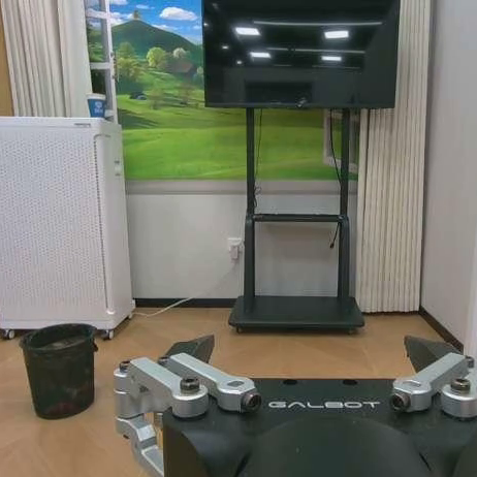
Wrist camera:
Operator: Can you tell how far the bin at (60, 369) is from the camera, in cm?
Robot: 130.3
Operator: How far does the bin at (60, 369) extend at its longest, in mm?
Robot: 323
